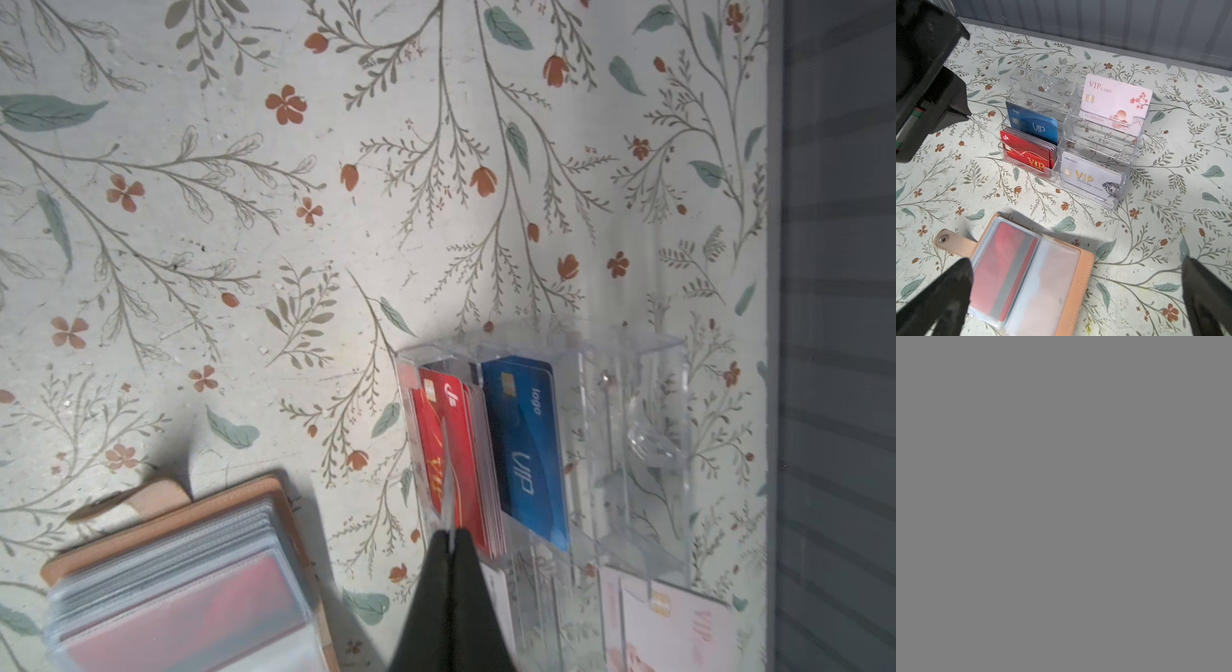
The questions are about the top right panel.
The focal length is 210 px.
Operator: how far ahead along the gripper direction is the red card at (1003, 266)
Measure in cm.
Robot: ~10.5 cm
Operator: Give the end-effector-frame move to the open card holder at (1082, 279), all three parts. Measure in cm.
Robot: Right by 0.7 cm, down by 13.2 cm, forward by 8.3 cm
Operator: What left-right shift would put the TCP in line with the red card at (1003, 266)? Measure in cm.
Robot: Left by 8.6 cm
